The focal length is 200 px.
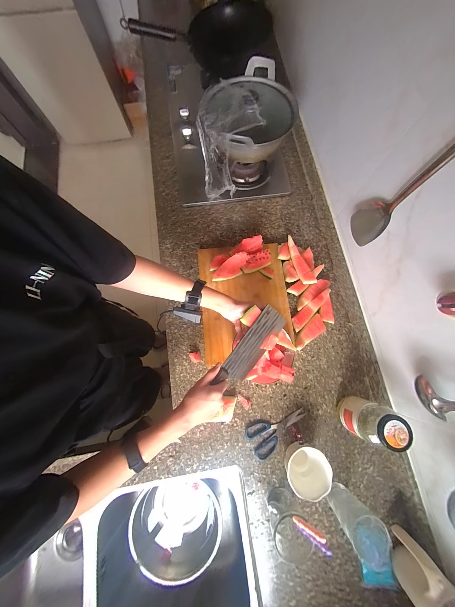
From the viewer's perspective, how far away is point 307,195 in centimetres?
75.8

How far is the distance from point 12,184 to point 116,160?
194.0 cm

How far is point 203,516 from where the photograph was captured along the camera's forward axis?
714 millimetres

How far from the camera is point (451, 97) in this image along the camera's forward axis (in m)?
0.33

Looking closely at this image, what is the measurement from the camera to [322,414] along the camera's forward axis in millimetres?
583

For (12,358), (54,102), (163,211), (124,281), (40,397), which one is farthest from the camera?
(54,102)

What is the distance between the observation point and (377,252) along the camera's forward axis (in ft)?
1.72

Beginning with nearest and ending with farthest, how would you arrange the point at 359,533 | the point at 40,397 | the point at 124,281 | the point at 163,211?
the point at 40,397
the point at 124,281
the point at 359,533
the point at 163,211

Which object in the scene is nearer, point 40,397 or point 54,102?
point 40,397

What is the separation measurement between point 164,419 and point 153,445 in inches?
1.83

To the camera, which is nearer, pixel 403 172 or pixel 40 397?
pixel 40 397

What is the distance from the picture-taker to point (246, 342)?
0.47 m

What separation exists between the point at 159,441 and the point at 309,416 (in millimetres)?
420

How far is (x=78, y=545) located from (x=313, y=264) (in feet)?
4.02

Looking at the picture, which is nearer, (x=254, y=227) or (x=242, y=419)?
(x=242, y=419)

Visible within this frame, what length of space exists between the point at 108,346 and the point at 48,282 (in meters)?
0.20

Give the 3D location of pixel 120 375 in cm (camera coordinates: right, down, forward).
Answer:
(-23.8, 16.0, 44.7)

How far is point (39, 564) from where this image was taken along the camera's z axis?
0.64m

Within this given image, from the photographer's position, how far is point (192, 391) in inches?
17.10

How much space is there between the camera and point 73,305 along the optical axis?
0.988 feet

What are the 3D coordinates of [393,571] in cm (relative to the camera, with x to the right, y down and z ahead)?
(40.1, 64.6, 48.6)

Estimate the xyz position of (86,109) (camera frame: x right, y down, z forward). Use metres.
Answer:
(-1.052, -1.451, 1.502)

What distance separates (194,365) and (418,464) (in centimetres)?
62.9
